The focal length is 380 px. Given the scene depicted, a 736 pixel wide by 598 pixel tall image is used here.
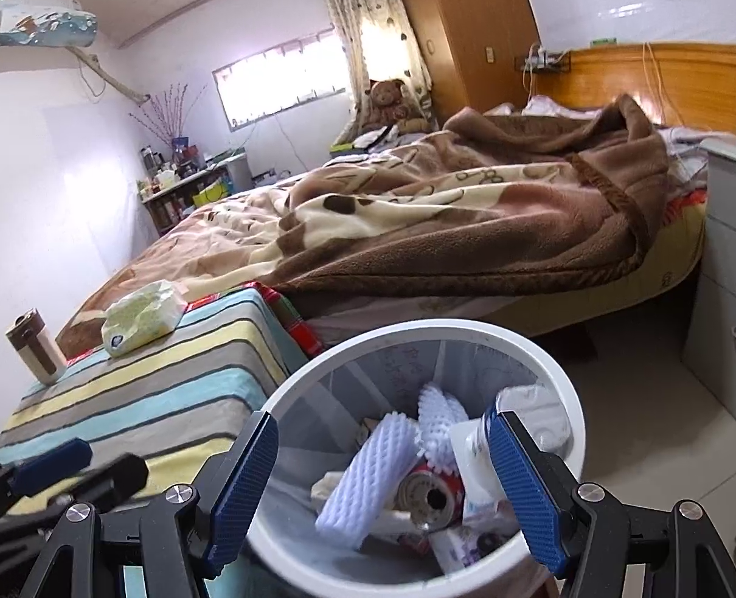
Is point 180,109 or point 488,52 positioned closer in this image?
point 488,52

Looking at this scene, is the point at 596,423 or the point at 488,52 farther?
the point at 488,52

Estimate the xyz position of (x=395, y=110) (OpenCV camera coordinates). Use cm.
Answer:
(17.4, -128.6, 232.5)

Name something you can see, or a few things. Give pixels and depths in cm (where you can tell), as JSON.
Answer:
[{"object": "brown tumbler", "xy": [36, 350]}, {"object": "can", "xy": [428, 490], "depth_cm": 24.0}, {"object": "white yogurt bottle", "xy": [471, 457], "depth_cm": 21.9}, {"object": "white trash bin", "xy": [559, 384], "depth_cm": 22.1}, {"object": "table", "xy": [157, 372], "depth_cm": 41.3}, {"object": "green tissue pack", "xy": [142, 317], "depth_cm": 48.3}]

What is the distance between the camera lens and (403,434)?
263 mm

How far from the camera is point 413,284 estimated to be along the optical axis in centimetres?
57.0

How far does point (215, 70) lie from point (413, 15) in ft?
4.778

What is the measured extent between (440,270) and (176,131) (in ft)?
8.888

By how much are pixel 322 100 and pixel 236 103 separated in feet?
2.092

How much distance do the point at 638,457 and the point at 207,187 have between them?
259.1 cm

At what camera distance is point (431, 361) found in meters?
0.333

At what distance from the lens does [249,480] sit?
90 mm

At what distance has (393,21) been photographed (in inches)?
81.04

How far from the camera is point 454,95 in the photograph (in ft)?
6.243

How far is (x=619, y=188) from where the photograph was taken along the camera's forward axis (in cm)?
56.4

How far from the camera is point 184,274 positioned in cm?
91.1

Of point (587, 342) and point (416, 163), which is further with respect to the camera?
point (416, 163)

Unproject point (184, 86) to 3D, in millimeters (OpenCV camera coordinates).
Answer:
(-1388, -1622, 2258)
